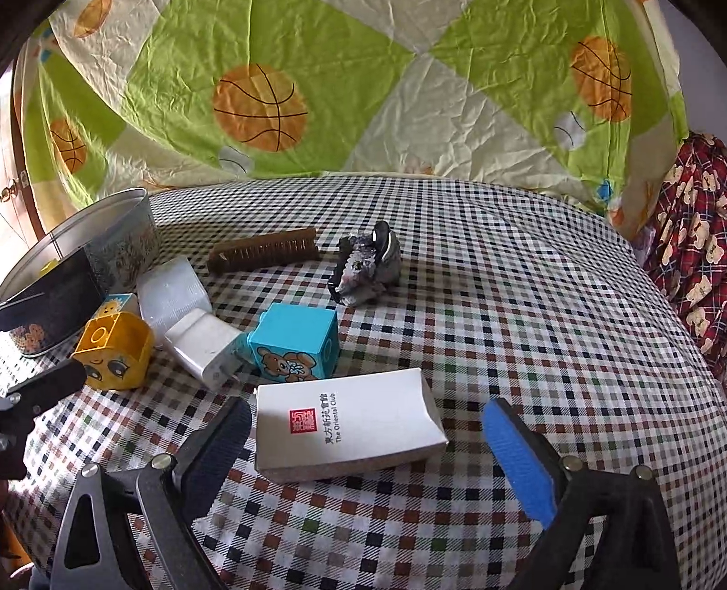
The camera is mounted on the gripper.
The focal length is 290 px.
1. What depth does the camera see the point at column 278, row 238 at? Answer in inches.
9.3 inches
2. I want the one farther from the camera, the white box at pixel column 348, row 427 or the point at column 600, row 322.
the point at column 600, row 322
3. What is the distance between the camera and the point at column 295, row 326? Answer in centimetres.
14.5 centimetres
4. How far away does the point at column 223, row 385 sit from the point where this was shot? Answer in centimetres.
14.9 centimetres
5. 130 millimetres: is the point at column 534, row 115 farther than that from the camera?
yes
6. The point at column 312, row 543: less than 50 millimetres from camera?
no
